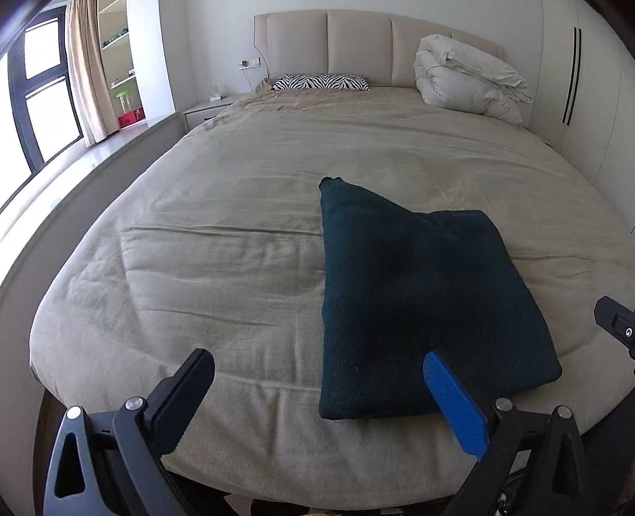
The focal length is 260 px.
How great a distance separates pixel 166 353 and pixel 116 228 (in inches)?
12.17

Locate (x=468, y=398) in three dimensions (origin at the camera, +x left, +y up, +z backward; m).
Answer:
(-0.052, -0.047, -0.067)

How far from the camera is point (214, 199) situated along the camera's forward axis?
0.393 meters

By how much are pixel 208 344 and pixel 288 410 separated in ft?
0.327

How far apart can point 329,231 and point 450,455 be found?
24.9 centimetres

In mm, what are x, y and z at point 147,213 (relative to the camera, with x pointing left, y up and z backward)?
(306, 84, -382)

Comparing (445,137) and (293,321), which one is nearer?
(293,321)

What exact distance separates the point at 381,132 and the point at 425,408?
2.243 ft

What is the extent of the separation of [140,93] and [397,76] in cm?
198.6

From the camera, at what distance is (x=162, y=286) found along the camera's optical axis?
268 mm

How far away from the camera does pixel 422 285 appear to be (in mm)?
219

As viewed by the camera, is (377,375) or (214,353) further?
(214,353)

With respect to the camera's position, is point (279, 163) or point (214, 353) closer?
point (214, 353)

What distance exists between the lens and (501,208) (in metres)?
0.389

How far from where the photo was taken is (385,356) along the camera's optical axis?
0.173m

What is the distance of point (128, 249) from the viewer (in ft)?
1.042

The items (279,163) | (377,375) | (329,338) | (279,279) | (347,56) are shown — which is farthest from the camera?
(347,56)

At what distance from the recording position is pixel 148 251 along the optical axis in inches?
12.31

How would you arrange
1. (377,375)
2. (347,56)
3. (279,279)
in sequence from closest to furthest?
(377,375), (279,279), (347,56)

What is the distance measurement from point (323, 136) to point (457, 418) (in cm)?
65.1

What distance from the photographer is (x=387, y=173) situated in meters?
0.457

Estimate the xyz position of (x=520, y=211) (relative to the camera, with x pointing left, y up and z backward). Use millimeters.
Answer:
(-407, 101, -387)

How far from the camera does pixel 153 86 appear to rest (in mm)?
1349
